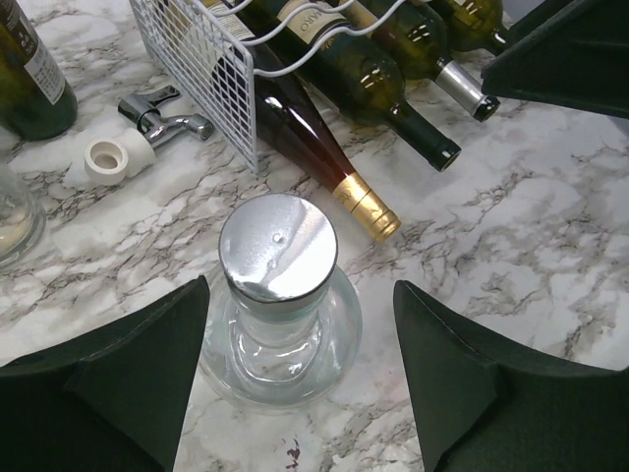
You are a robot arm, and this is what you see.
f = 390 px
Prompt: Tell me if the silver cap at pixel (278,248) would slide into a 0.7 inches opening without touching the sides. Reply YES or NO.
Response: NO

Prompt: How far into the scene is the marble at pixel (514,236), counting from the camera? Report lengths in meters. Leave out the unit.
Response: 0.396

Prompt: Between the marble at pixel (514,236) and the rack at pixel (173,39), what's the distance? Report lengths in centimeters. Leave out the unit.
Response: 39.5

